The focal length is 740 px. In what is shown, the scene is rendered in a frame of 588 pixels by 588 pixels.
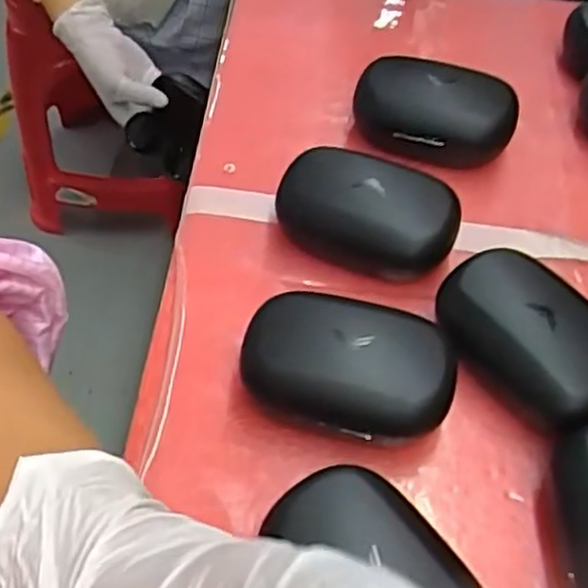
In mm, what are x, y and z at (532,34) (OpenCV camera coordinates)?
(154, -167, 477)

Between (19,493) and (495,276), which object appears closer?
(19,493)

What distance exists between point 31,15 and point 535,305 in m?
0.986

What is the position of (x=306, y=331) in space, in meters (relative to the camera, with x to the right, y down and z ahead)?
(0.005, 0.015, 0.302)

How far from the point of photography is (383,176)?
1.153ft

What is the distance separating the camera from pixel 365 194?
13.55 inches

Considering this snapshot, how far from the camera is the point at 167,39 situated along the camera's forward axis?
1000mm

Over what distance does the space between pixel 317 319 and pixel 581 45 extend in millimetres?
270

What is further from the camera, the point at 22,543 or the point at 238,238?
the point at 238,238

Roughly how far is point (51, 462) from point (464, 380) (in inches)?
7.17

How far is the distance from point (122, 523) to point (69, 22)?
2.208 ft

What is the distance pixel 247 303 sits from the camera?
0.352 metres

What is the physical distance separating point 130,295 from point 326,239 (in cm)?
115.1

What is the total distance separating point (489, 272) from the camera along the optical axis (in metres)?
0.319

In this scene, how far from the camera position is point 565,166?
412 mm

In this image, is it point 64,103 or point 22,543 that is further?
point 64,103

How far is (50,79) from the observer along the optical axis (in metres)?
1.191

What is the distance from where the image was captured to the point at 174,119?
732mm

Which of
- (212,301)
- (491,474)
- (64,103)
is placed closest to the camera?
(491,474)

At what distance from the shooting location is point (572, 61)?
0.444m

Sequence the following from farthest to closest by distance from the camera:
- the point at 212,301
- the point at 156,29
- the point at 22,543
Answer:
the point at 156,29 > the point at 212,301 > the point at 22,543

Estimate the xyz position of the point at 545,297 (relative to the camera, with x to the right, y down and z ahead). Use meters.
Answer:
(0.105, 0.001, 0.309)

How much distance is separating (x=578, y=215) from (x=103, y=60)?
51.3 cm
